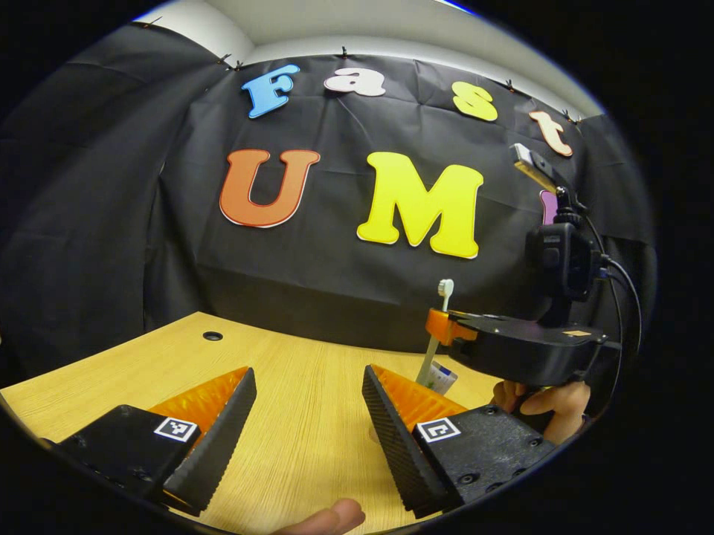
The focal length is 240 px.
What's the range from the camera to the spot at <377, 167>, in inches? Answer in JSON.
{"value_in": 24.2}
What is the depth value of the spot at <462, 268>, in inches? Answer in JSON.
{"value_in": 23.6}
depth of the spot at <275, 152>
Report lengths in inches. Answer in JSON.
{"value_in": 24.4}
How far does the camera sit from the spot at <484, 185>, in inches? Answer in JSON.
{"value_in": 23.4}
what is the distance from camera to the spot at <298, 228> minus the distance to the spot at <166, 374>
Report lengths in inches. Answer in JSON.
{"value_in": 13.6}
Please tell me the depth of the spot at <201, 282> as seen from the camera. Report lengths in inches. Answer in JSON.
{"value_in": 22.9}
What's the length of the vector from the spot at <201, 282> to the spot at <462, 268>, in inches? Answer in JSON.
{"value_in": 29.0}
